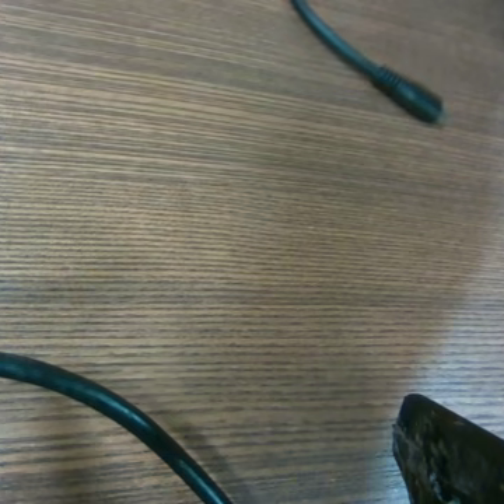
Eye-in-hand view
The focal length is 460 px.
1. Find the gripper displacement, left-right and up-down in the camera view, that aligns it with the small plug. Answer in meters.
0.124 to the right; 0.039 up
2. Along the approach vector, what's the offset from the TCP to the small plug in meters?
0.174
